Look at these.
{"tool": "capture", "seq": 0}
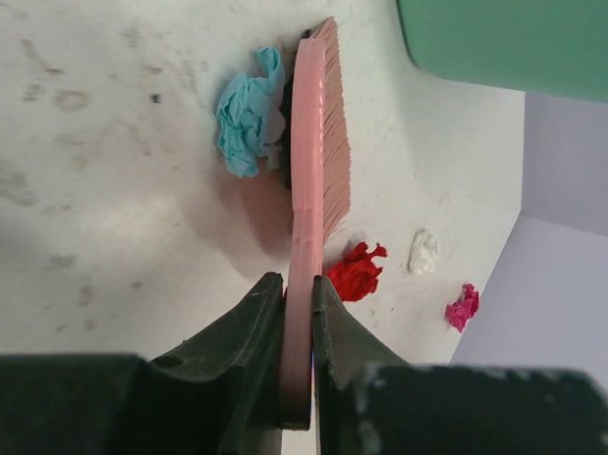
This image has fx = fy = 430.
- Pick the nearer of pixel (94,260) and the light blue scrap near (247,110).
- Pixel (94,260).
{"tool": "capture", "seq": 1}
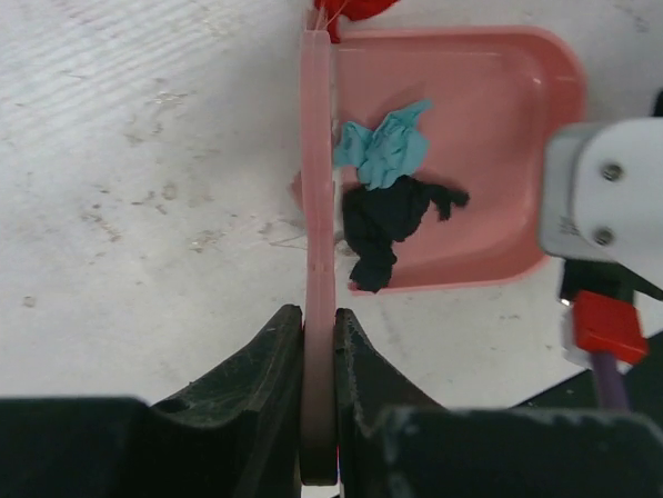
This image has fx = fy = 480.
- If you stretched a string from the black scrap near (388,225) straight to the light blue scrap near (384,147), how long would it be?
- ~4.3cm.
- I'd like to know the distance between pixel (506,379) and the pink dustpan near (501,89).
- ~20.7cm.
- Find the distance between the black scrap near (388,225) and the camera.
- ~27.2cm.
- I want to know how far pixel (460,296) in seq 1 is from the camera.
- ~31.6cm.
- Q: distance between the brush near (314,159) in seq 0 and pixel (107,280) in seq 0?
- ~9.3cm.
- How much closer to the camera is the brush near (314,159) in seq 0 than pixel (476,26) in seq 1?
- 9.1cm.
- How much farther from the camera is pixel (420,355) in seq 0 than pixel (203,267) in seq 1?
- 25.2cm.
